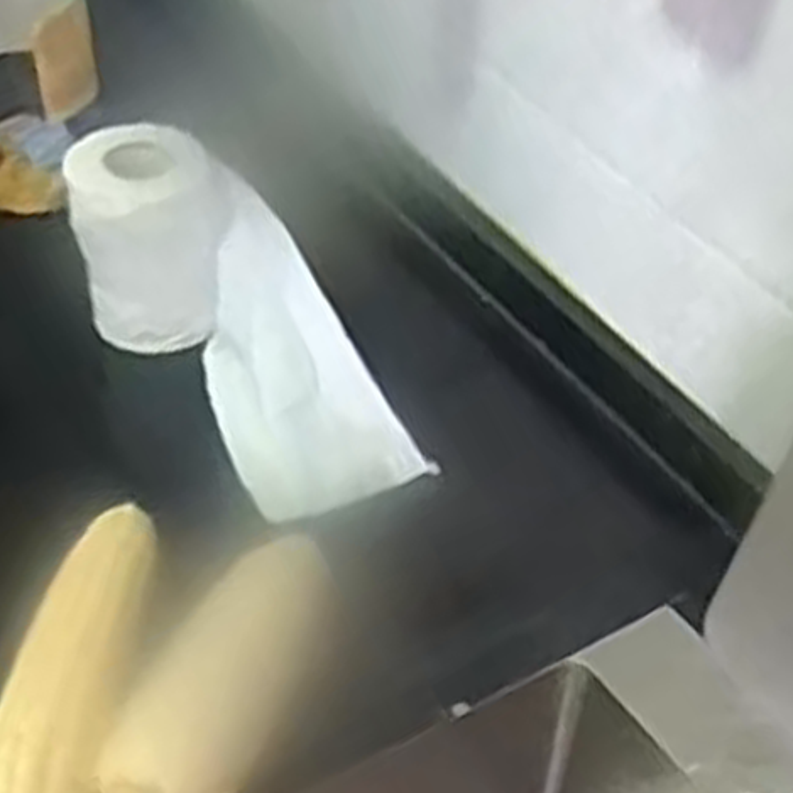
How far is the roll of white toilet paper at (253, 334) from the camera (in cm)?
74.6
